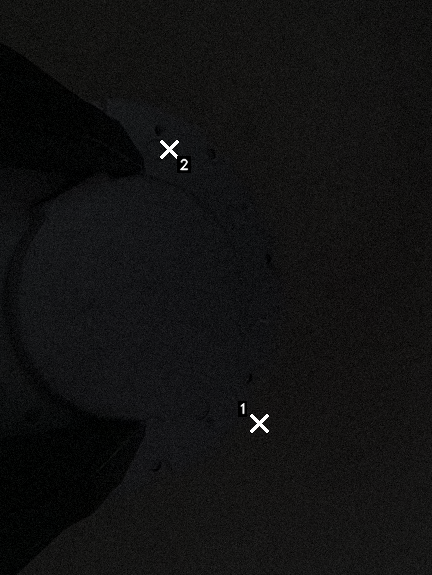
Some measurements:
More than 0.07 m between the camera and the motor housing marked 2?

yes

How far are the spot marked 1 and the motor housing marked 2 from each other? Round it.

approximately 0.11 m

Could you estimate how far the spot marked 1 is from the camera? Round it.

approximately 0.18 m

